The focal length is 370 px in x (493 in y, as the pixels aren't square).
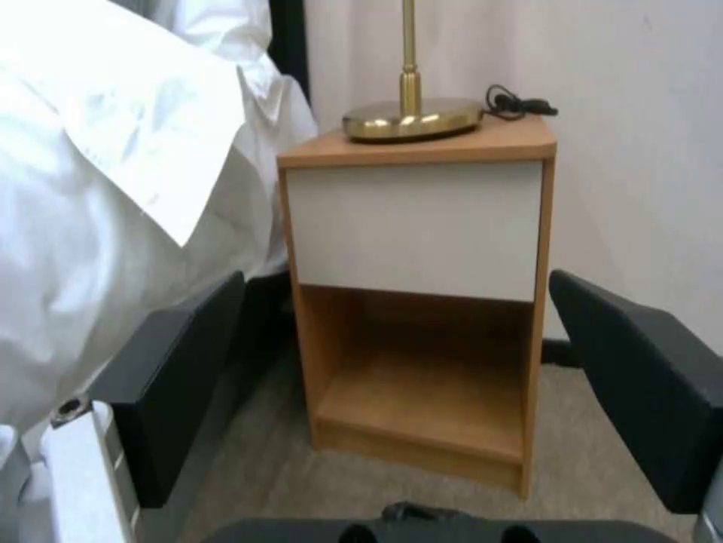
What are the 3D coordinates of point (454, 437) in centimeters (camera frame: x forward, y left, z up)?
(63.6, -15.7, -21.1)

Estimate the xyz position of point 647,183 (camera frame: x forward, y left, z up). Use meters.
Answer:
(0.703, -0.546, 0.131)

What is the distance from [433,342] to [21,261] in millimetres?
720

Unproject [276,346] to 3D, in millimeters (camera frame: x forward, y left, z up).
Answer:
(1025, 244, -151)

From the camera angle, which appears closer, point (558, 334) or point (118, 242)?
point (118, 242)

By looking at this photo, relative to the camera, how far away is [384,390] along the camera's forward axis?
74.2 cm

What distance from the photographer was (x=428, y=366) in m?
0.783

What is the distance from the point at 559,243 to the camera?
789mm

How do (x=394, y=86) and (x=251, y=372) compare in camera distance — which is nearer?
(x=394, y=86)

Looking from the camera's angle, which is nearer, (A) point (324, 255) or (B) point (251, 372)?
(A) point (324, 255)

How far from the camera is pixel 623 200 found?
0.725 metres

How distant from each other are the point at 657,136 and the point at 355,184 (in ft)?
1.907

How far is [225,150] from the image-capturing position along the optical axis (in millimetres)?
326

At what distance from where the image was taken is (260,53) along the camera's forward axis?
70.8 cm

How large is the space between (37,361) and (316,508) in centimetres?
46.3

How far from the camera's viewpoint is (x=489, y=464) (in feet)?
2.075

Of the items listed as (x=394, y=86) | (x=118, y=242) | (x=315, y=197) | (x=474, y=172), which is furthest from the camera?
(x=394, y=86)

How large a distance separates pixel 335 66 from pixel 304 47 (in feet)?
0.257

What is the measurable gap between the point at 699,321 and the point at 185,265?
3.117 feet

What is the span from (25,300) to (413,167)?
1.368ft

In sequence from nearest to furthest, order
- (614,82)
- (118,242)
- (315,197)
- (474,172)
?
(118,242)
(474,172)
(315,197)
(614,82)

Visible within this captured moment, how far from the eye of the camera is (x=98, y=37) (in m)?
0.342

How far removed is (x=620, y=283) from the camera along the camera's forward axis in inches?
30.33
